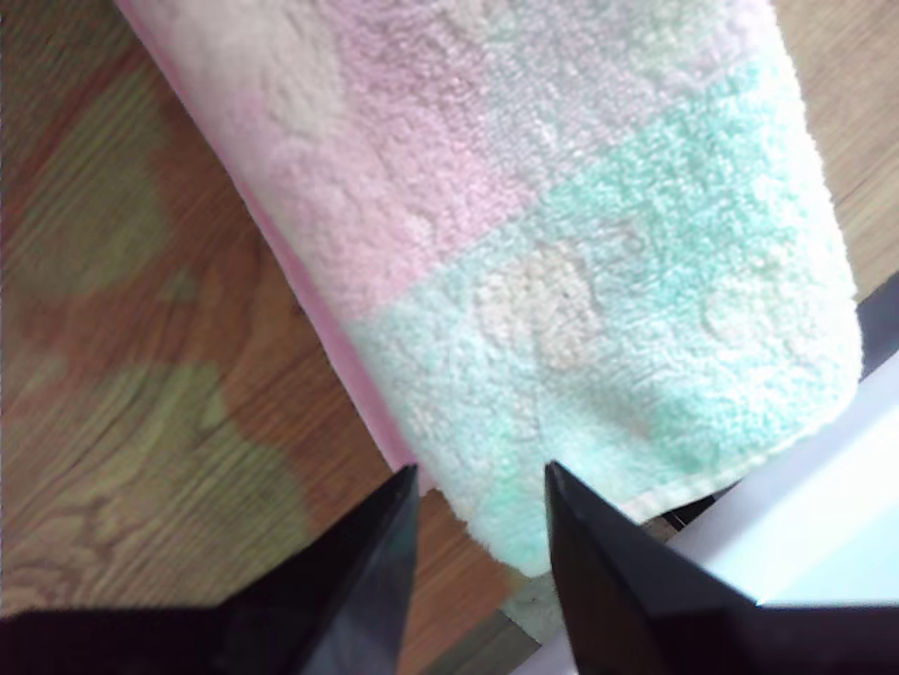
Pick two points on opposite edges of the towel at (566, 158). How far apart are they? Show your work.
True size ≈ 13.3 cm
Edges: (308, 311), (779, 33)
Size in the image = √((779 − 308)² + (311 − 33)²) = 547 px
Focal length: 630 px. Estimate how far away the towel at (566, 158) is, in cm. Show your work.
Depth = focal length × true size / size in the image = 630 × 13.3 / 547 = 15.3 cm
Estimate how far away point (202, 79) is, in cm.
14.9
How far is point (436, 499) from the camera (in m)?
0.19
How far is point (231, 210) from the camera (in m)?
0.16
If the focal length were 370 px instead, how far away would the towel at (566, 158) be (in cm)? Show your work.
Depth = focal length × true size / size in the image = 370 × 13.3 / 547 = 9.0 cm
